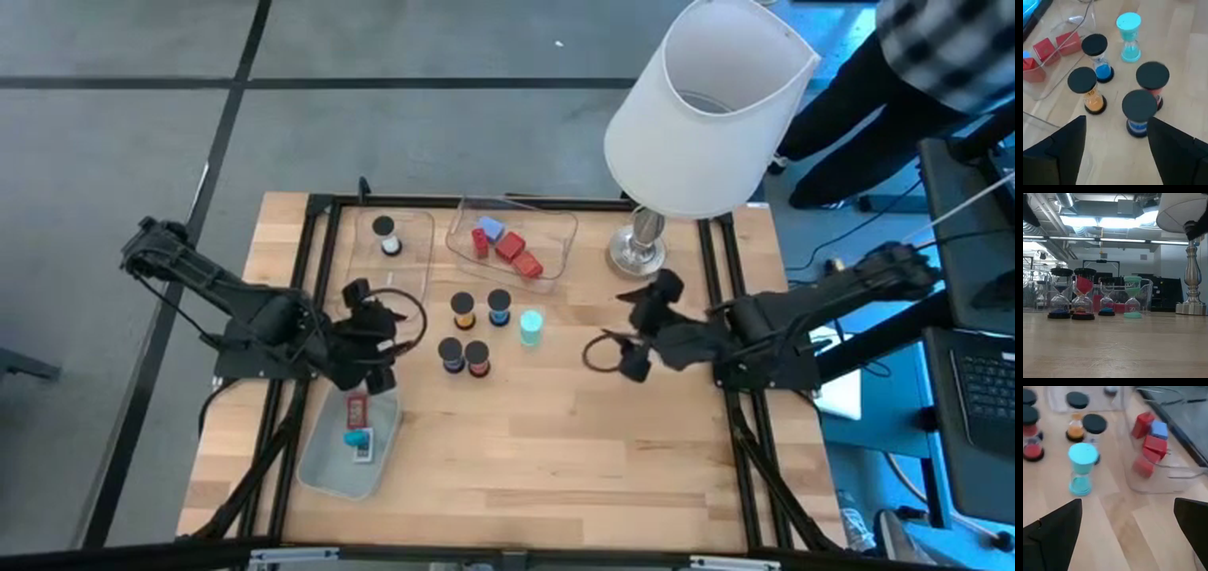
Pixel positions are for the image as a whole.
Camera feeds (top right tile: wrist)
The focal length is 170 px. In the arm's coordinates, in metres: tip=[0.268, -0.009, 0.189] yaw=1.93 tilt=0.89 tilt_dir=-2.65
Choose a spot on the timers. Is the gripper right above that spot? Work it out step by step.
Timers: at (1139, 110)
Where the gripper would land: (1126, 164)
Gap right in the image: about 0.025 m
Gap up in the image: about 0.053 m
Image right, in the arm's axes = (cos(yaw), sin(yaw)) = (cos(1.93), sin(1.93)) = (-0.352, 0.936)
Image up, in the arm's axes = (-sin(yaw), cos(yaw)) = (-0.936, -0.352)
Move = gap right * image right + gap up * image up = 0.025 * (-0.352, 0.936) + 0.053 * (-0.936, -0.352) = (-0.058, 0.005) m
Goal = tip + move = (0.268, -0.009) + (-0.058, 0.005) = (0.210, -0.004) m
Distance to move = sqrt((-0.058)^2 + 0.005^2) = 0.058 m
Lined up (within 0.02 m)? 0.058 >= 0.02, so no
